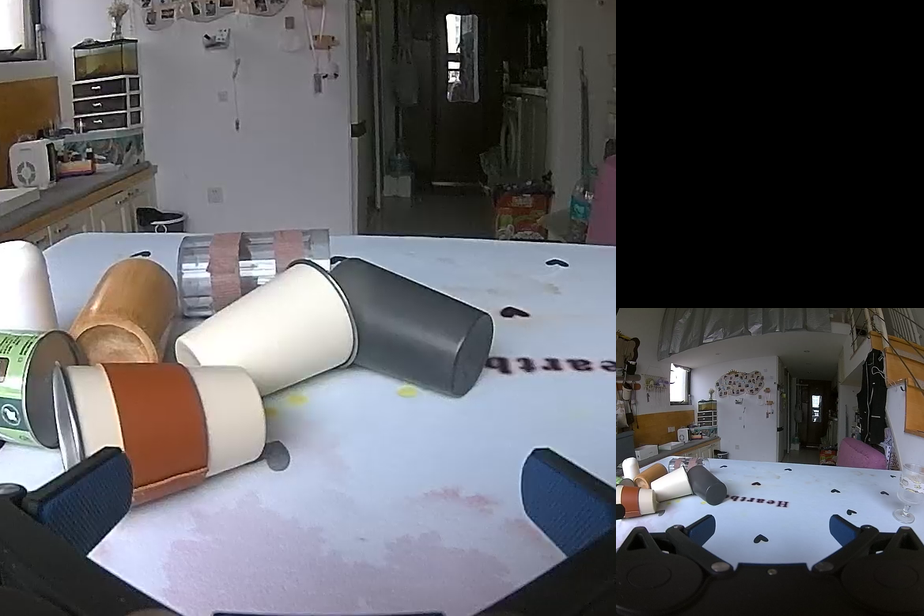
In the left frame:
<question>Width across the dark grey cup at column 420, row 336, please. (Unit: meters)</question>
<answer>0.068 meters</answer>
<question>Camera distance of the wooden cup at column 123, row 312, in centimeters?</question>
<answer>37.7 centimeters</answer>
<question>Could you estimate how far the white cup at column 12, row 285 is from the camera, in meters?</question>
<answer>0.389 meters</answer>
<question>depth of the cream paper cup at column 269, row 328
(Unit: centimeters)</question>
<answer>37.6 centimeters</answer>
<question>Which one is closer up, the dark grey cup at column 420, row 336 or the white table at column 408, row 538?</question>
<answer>The white table</answer>
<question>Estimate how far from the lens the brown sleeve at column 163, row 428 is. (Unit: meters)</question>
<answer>0.272 meters</answer>
